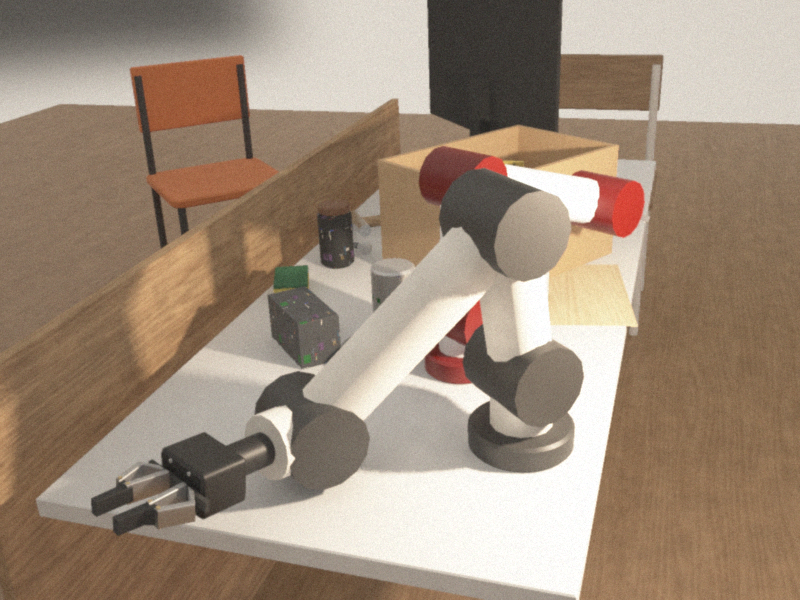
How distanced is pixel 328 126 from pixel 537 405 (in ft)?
16.811

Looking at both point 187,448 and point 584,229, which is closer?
point 187,448

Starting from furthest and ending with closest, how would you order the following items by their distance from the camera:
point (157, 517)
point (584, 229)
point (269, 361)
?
point (584, 229) > point (269, 361) > point (157, 517)

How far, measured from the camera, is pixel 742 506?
2.108m

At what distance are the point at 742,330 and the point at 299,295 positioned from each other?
78.71 inches

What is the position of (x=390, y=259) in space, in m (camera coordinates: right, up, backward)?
(-0.016, 0.068, -1.490)

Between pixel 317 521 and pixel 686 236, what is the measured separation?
10.184ft

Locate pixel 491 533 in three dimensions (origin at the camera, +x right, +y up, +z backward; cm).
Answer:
(10.3, -26.4, -100.1)

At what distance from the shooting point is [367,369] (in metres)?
1.031

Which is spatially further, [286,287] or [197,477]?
[286,287]

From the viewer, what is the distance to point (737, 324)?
9.837 ft

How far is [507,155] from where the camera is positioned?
1.864 m

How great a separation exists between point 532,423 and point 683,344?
6.409 ft

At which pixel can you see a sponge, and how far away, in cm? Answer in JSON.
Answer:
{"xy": [290, 278], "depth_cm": 164.2}

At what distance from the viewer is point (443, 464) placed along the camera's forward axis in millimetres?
1129

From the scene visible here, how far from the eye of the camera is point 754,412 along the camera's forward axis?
2.487m

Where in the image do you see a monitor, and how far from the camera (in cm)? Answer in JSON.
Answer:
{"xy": [495, 63], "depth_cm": 202.3}

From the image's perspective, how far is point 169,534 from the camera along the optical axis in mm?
1050

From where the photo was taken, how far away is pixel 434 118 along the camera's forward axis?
19.972 feet
